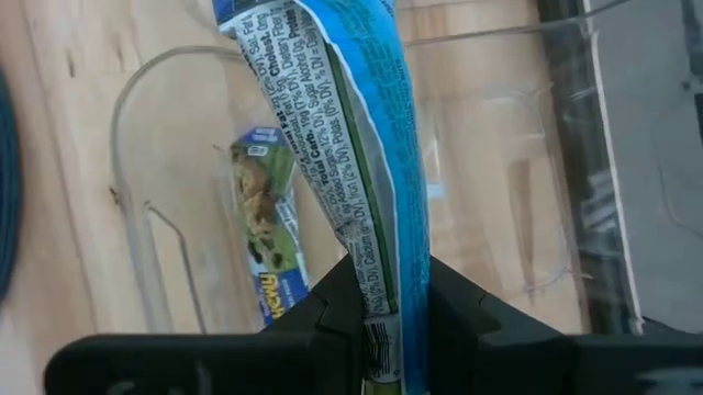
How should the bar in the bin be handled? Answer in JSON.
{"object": "wrapped bar in the bin", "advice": "grip it gently so the contents aren't crushed and the wrapper doesn't tear"}

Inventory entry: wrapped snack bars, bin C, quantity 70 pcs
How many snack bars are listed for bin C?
The entry lists 70 pcs of wrapped snack bars for bin C.

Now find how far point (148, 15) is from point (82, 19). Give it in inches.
1.4 in

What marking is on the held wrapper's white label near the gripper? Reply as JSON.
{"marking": "barcode"}

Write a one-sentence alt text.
A black gripper holds a wrapped bar above a clear plastic bin containing another wrapped bar, on a wooden surface.

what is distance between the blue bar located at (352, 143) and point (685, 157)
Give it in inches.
11.6 in

